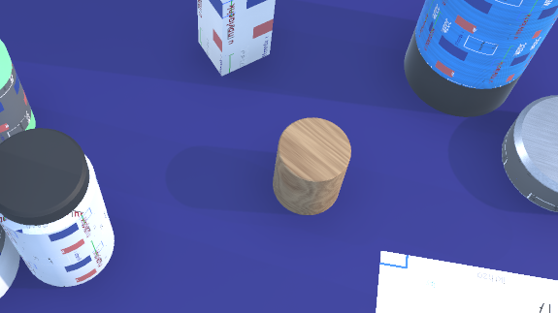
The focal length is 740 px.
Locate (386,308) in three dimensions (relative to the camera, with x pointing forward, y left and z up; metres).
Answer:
(0.504, -0.072, -0.102)

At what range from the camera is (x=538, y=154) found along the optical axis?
529mm

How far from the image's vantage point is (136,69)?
0.580 metres

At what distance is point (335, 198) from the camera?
52.9 cm

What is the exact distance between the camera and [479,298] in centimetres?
51.2

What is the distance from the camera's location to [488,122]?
0.581 meters

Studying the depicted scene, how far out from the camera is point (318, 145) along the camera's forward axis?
1.626 ft

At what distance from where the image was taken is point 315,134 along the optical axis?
50.0 cm

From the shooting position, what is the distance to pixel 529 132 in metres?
0.538

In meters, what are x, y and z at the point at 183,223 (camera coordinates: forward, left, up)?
(0.522, 0.067, -0.047)

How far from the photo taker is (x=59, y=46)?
1.919 feet
